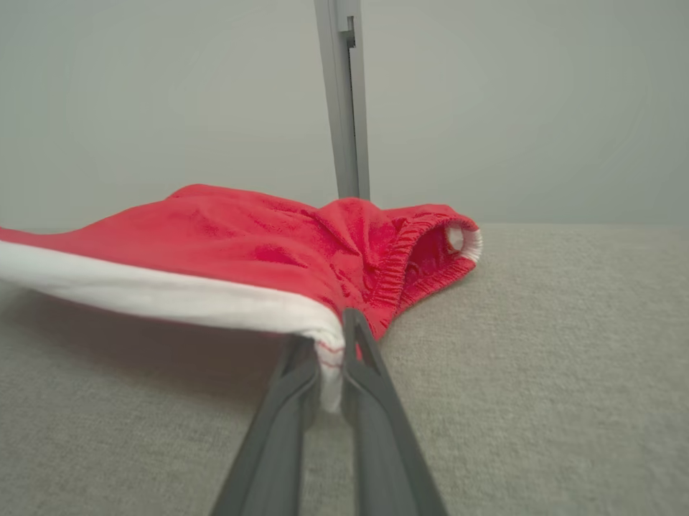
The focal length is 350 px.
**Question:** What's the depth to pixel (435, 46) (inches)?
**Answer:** 18.7 inches

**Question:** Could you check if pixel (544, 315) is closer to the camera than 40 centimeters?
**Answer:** yes

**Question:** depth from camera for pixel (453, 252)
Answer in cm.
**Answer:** 20.8 centimeters

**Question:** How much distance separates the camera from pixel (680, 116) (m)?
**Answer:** 0.461 meters

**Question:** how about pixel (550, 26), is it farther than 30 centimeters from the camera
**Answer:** yes

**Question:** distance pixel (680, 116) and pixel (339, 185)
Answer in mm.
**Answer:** 463 millimeters

